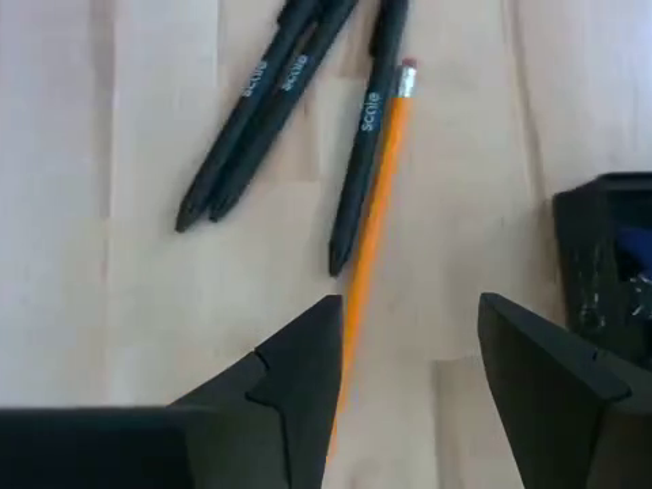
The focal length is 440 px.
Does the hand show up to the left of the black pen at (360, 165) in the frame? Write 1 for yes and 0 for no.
0

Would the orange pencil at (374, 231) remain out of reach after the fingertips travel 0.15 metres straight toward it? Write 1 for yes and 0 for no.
0

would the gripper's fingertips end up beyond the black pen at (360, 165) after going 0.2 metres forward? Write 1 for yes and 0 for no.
1

